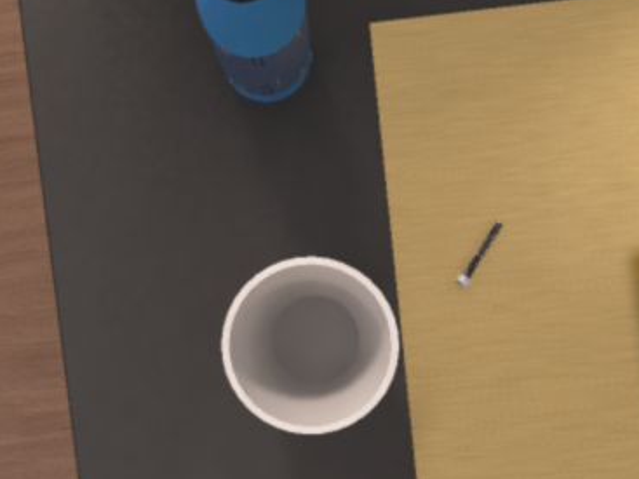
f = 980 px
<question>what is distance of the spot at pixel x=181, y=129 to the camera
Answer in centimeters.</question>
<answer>~54.3 cm</answer>
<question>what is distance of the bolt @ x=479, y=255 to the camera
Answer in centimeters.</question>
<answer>~52.5 cm</answer>
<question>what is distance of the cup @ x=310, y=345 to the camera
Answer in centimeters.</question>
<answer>~52.8 cm</answer>
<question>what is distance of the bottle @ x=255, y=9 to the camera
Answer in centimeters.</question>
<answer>~41.2 cm</answer>
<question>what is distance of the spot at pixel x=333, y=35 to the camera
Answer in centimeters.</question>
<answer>~54.5 cm</answer>
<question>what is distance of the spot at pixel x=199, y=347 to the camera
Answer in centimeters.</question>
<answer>~53.3 cm</answer>
